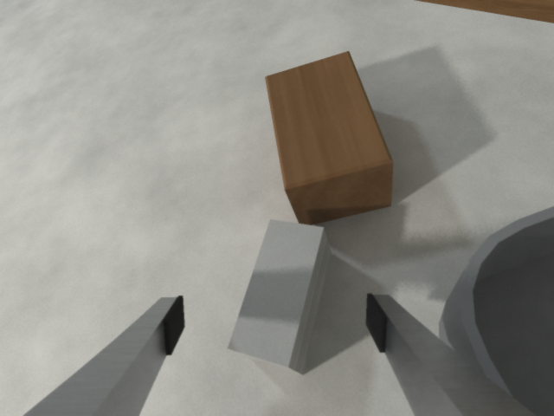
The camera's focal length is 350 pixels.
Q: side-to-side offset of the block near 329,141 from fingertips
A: 2.5 centimetres to the right, roughly.
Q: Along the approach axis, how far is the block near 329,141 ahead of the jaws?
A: 3.7 centimetres in the pointing direction.
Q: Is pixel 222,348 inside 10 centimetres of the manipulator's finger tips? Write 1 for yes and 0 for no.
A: 1
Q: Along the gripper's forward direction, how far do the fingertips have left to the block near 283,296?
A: Approximately 0.6 centimetres.
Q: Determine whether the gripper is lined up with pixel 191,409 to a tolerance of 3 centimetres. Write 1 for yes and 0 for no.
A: 0
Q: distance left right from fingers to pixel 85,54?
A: 18.3 centimetres to the left.
